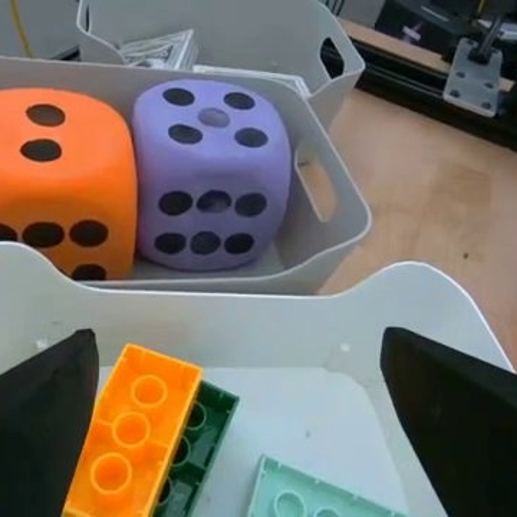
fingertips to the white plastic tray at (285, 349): Right 3.3 cm, down 6.1 cm, forward 10.1 cm.
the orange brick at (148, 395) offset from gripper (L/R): Left 2.7 cm.
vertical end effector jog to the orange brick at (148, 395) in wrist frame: Down 4.8 cm.
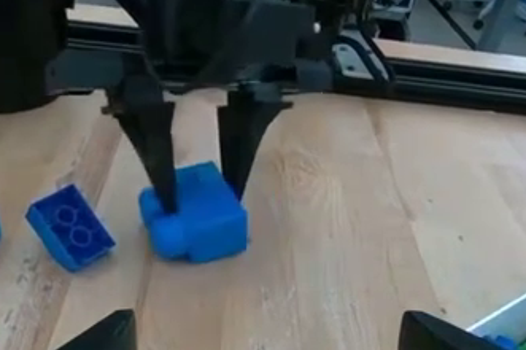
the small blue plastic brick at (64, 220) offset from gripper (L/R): Left 11.0 cm.
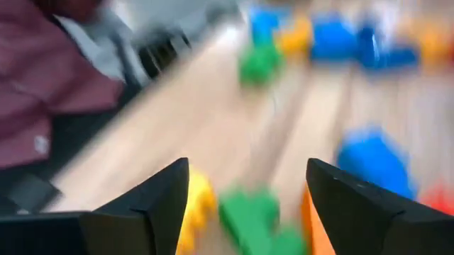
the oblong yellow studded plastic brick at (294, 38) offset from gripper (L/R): Right 7.8 cm.
